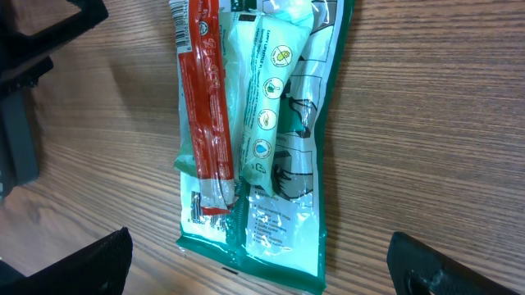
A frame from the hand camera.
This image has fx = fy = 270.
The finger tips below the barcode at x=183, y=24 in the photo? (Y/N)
Y
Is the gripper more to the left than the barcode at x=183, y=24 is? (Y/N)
N
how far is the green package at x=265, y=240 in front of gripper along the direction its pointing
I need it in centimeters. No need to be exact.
about 9 cm
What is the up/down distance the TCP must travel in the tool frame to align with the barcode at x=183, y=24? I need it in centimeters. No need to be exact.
7 cm up
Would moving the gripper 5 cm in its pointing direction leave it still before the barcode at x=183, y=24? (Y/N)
Y
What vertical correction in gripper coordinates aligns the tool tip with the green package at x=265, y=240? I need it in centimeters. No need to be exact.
8 cm down
